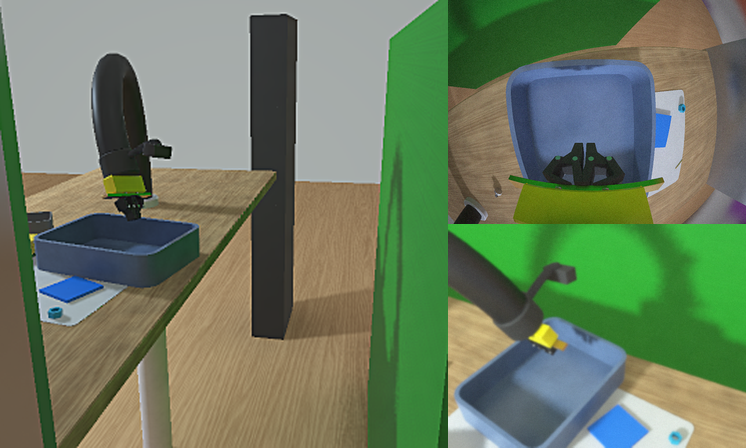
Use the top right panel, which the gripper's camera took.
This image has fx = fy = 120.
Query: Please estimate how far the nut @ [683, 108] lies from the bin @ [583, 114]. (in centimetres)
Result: 24.7
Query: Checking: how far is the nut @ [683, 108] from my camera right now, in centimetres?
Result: 24.9
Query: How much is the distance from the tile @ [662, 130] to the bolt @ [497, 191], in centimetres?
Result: 39.6
